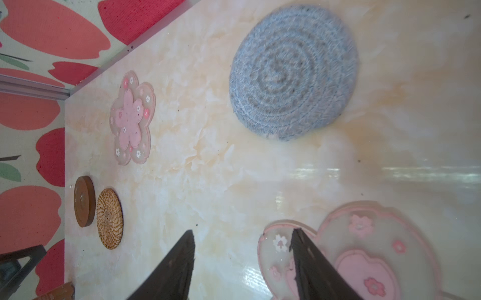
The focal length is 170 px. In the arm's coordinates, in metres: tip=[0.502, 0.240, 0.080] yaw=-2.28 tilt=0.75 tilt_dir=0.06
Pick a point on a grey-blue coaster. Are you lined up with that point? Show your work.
Grey-blue coaster: at (294, 69)
Going straight down, the gripper lands at: (280, 208)
Gap right in the picture: about 0.018 m
Gap up in the picture: about 0.109 m
Picture right, in the arm's axes = (cos(yaw), sin(yaw)) = (cos(-2.28), sin(-2.28)) = (-0.651, -0.759)
Picture up, in the arm's axes = (-sin(yaw), cos(yaw)) = (0.759, -0.651)
Move = gap right * picture right + gap up * picture up = 0.018 * (-0.651, -0.759) + 0.109 * (0.759, -0.651) = (0.071, -0.085) m
Goal = tip + move = (0.502, 0.240) + (0.071, -0.085) = (0.573, 0.155) m
Distance to move = sqrt(0.071^2 + (-0.085)^2) = 0.111 m
Lined up (within 0.02 m)? 0.111 >= 0.02, so no
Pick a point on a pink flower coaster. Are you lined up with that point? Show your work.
Pink flower coaster: at (132, 109)
Going straight down, the gripper lands at: (280, 208)
Gap right in the picture: about -0.256 m
Gap up in the picture: about 0.114 m
Picture right, in the arm's axes = (cos(yaw), sin(yaw)) = (cos(-2.28), sin(-2.28)) = (-0.651, -0.759)
Picture up, in the arm's axes = (-sin(yaw), cos(yaw)) = (0.759, -0.651)
Move = gap right * picture right + gap up * picture up = -0.256 * (-0.651, -0.759) + 0.114 * (0.759, -0.651) = (0.253, 0.120) m
Goal = tip + move = (0.502, 0.240) + (0.253, 0.120) = (0.755, 0.360) m
Distance to move = sqrt(0.253^2 + 0.120^2) = 0.280 m
Lined up (within 0.02 m)? 0.280 >= 0.02, so no
